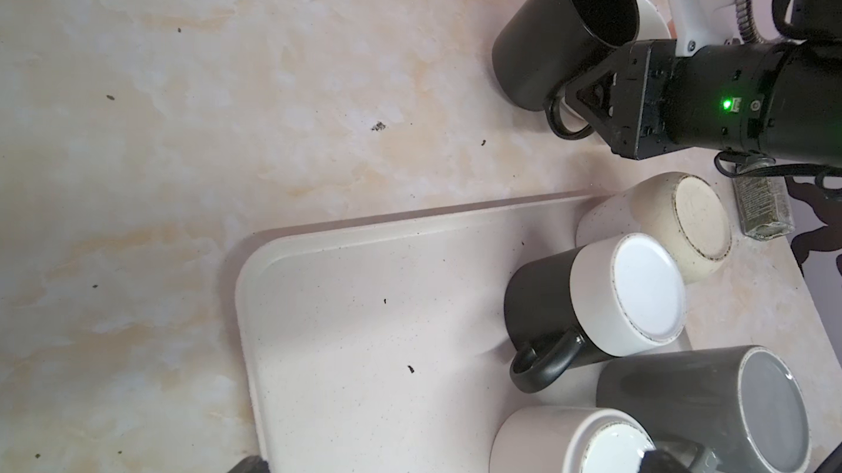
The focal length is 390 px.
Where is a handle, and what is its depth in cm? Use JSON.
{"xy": [535, 371], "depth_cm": 25.3}
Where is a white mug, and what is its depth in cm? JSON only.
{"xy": [672, 207], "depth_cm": 29.6}
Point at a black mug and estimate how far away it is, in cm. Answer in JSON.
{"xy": [578, 16], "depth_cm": 28.9}
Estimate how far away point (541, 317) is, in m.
0.281
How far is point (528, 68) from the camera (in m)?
0.340
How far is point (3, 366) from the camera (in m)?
0.188
